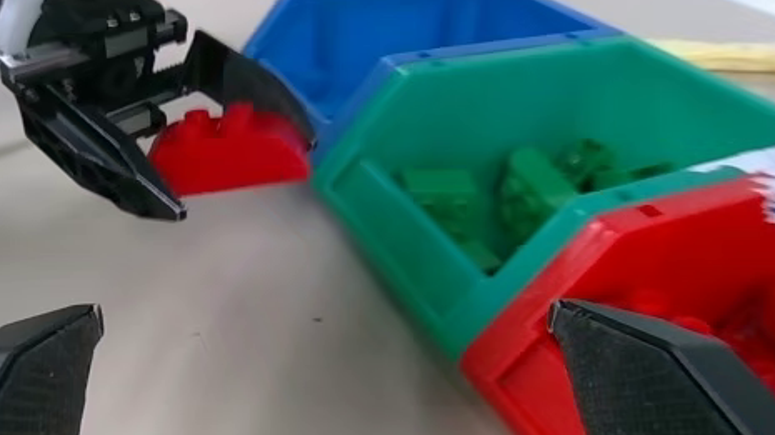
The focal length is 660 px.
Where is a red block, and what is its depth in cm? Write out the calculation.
Location: (245, 147)
Opposite edges: (223, 113), (234, 189)
Size in the image = sqrt((234 - 223)^2 + (189 - 113)^2) = 77 px
Actual size: about 2.9 cm
Distance from the camera = focal length * actual size / size in the image = 660 * 2.9 / 77 = 24.9 cm
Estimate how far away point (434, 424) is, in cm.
24.5
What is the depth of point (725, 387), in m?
0.069
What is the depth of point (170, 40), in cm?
26.9
